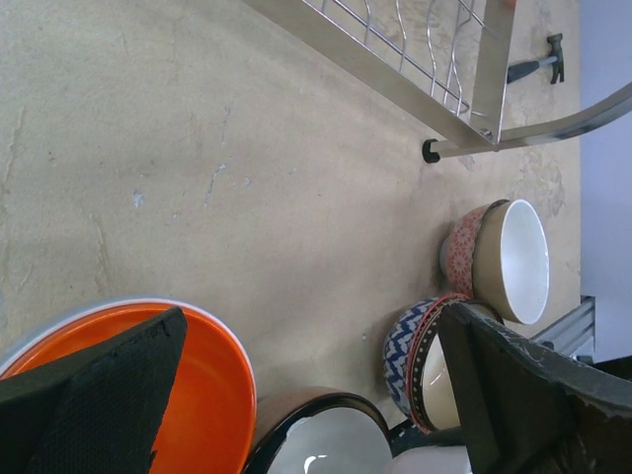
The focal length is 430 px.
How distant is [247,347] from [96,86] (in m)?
0.176

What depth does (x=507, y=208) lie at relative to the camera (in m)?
0.361

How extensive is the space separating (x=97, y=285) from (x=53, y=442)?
6.47 inches

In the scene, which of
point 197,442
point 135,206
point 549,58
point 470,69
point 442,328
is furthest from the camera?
point 549,58

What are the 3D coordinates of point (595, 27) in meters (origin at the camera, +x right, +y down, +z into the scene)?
(0.451, -0.338, 0.651)

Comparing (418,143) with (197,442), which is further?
(418,143)

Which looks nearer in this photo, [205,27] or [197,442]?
[197,442]

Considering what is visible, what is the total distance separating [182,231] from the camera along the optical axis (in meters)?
0.256

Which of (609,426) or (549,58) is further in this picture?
(549,58)

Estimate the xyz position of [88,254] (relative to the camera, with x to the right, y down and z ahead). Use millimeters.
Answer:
(-117, 9, 225)

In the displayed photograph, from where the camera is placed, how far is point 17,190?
0.206m

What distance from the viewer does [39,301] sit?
21.2cm

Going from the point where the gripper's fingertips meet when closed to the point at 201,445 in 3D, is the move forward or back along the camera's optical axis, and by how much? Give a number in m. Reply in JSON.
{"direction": "forward", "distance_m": 0.064}

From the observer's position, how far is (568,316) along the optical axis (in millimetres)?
657

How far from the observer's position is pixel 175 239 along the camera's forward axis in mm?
253

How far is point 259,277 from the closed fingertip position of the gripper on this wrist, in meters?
0.148

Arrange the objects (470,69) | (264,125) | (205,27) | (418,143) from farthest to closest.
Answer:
(470,69) > (418,143) > (264,125) > (205,27)

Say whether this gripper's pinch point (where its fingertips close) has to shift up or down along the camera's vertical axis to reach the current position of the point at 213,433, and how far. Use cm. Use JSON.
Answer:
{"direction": "down", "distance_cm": 7.1}

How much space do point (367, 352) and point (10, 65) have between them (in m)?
0.301

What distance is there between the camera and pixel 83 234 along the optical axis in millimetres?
223

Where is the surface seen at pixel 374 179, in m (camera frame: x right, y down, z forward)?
(0.051, -0.049, 0.360)

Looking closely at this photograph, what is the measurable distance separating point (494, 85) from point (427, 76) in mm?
71

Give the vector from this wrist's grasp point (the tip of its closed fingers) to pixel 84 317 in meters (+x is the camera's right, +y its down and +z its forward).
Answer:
(-0.089, 0.004, 0.016)

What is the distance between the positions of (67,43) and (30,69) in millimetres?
22

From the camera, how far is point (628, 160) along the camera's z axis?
641 millimetres

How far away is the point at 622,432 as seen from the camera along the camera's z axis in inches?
2.21

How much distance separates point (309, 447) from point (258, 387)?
0.201ft
